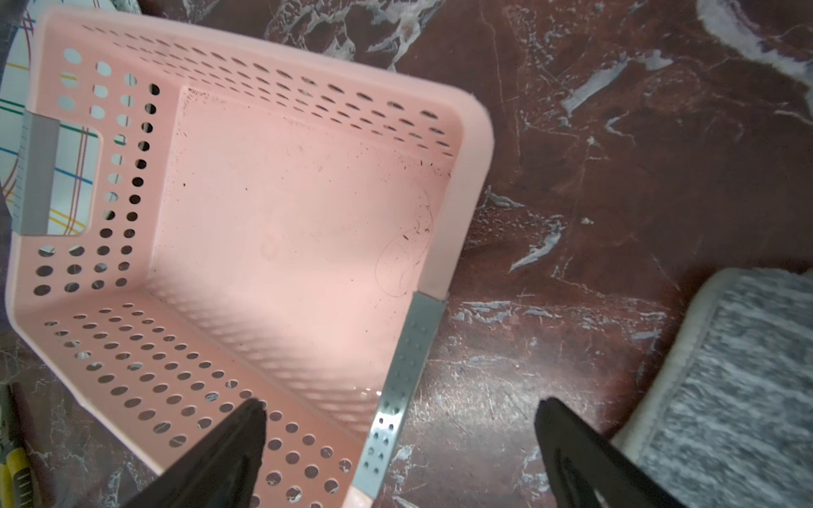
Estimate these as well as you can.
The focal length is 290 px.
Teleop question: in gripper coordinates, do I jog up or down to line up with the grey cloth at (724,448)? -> down
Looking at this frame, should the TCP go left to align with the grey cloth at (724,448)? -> nope
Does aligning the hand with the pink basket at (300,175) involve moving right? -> nope
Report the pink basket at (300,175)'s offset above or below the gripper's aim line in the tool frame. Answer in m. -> up by 0.039m
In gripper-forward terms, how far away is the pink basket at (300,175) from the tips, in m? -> 0.151m
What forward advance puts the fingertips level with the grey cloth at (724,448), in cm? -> 1.1cm
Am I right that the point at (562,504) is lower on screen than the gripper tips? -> yep
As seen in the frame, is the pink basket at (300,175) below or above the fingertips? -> above
